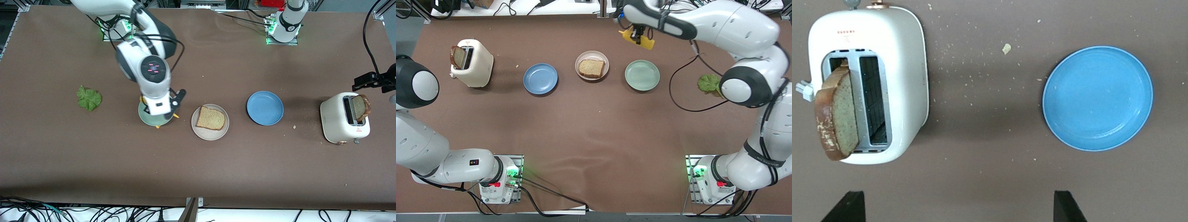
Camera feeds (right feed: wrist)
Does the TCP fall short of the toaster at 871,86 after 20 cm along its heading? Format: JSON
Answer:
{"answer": true}
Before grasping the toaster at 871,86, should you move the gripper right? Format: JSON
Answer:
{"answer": false}
